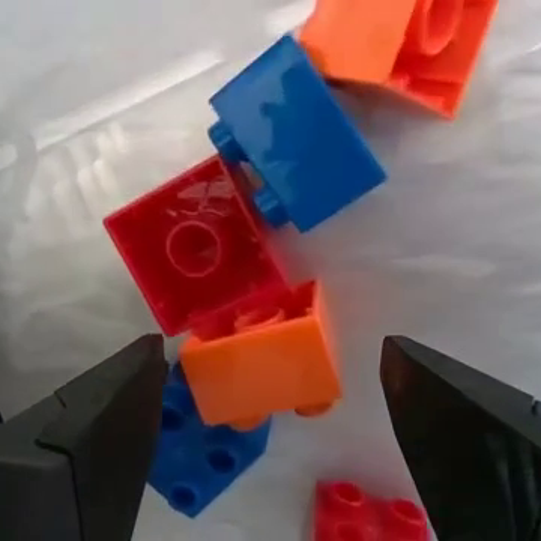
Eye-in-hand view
sensor-to-orange block seen at column 262, row 370 distance (m)	0.102
the orange block seen at column 262, row 370 width (m)	0.032
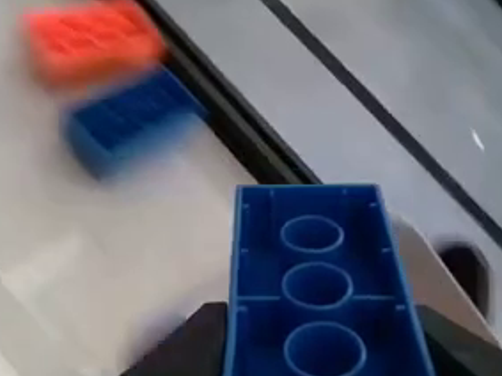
sensor-to-orange block seen at column 93, row 39 distance (m)	0.302
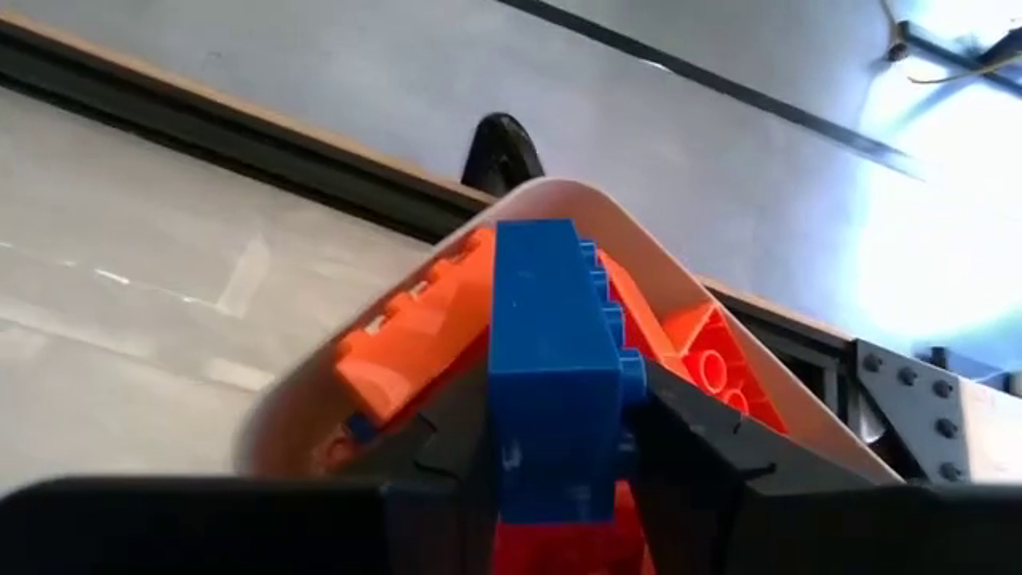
sensor-to-orange block seen at column 395, row 356 distance (m)	0.134
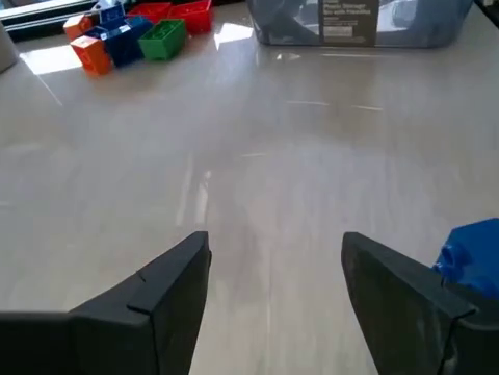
sensor-to-blue block seen at column 121, row 41 distance (m)	0.351
